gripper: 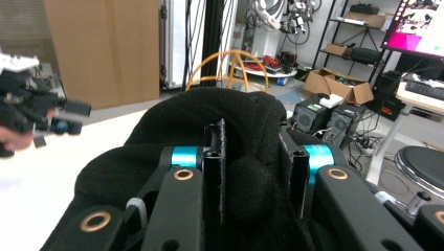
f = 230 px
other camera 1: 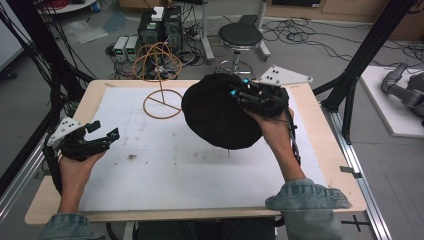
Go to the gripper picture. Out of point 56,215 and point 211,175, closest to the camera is point 211,175.
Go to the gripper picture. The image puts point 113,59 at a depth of 1.71 meters.
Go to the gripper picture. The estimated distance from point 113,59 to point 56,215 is 1.58 meters.
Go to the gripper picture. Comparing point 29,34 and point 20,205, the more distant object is point 29,34.
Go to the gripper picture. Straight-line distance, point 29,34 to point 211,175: 2.28 meters.
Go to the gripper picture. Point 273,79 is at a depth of 2.94 meters.
